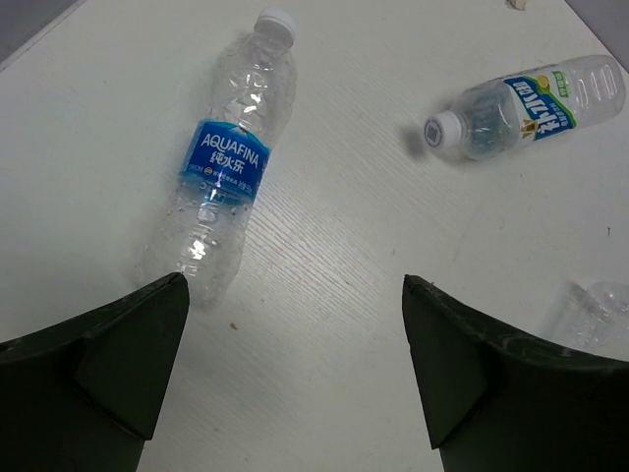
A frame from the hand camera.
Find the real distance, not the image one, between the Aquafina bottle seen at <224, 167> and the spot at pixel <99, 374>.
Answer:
Roughly 18.3 centimeters.
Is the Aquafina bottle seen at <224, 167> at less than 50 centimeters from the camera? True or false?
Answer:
true
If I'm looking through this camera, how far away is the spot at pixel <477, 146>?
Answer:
Looks like 33.7 centimeters.
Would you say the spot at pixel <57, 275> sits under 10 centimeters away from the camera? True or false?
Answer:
false
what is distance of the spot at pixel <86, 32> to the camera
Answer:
It's roughly 29.5 centimeters from the lens.
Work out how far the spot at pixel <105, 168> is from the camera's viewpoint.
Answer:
The camera is 29.1 centimeters from the spot at pixel <105, 168>.
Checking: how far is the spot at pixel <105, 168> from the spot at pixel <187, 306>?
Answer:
Approximately 19.5 centimeters.
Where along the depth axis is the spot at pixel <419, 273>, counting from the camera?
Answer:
Its depth is about 35.2 centimeters.
